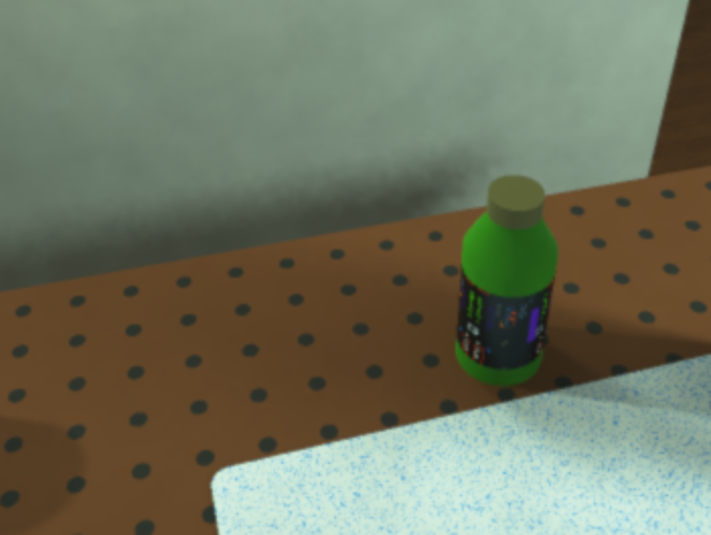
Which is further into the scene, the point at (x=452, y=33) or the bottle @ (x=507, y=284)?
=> The point at (x=452, y=33).
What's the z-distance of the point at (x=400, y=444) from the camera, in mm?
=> ~520 mm.
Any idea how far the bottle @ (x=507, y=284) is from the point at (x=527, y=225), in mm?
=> ~35 mm.
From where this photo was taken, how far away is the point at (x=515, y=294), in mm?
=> ~492 mm.
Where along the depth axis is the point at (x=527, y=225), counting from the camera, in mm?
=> ~473 mm.
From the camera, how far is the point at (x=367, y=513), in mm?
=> ~489 mm.
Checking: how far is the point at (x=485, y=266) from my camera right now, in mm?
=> ~488 mm.
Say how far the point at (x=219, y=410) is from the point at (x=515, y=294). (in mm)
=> ~189 mm.
